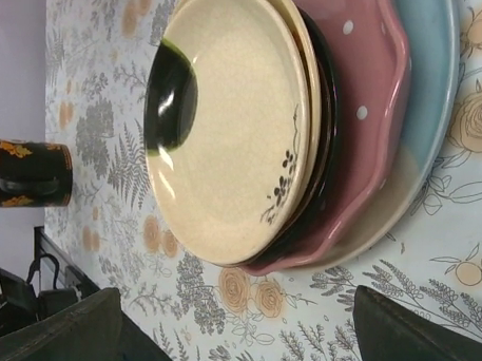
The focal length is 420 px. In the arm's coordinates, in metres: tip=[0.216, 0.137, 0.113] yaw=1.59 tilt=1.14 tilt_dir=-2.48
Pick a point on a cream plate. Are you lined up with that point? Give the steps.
Cream plate: pixel (281, 6)
Spot straight below the gripper: (399, 274)
Error right in the image ≈ -0.023 m
Error up in the image ≈ 0.123 m
Image right, in the arm's axes = (cos(yaw), sin(yaw)) = (cos(1.59), sin(1.59)) = (-0.019, 1.000)
Image up, in the arm's axes = (-sin(yaw), cos(yaw)) = (-1.000, -0.019)
Move = error right * image right + error up * image up = -0.023 * (-0.019, 1.000) + 0.123 * (-1.000, -0.019) = (-0.123, -0.025) m
Target = tip + move = (0.216, 0.137) + (-0.123, -0.025) = (0.093, 0.112) m
Distance to move = sqrt((-0.123)^2 + (-0.025)^2) = 0.126 m
Lined up (within 0.02 m)? 0.126 >= 0.02, so no
